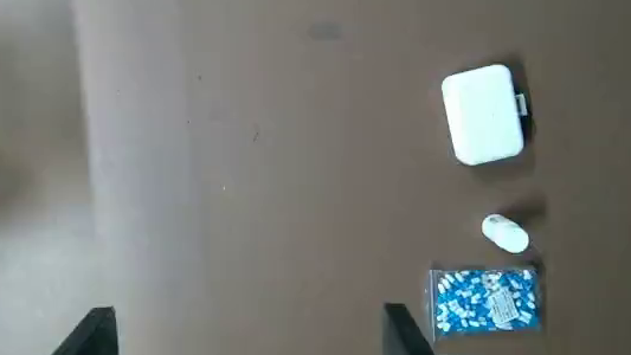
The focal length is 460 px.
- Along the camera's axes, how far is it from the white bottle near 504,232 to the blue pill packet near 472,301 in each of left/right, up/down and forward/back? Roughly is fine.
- Left: 0.02 m, down: 0.09 m, forward: 0.05 m
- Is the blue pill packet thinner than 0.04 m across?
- Nope
